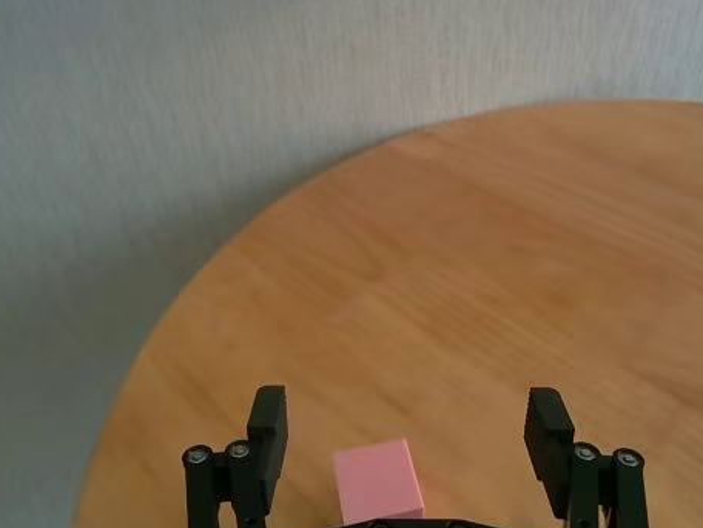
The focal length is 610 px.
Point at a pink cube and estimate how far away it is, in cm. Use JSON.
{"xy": [378, 479], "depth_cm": 22.9}
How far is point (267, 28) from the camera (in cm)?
40.5
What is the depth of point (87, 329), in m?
0.52
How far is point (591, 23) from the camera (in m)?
0.47
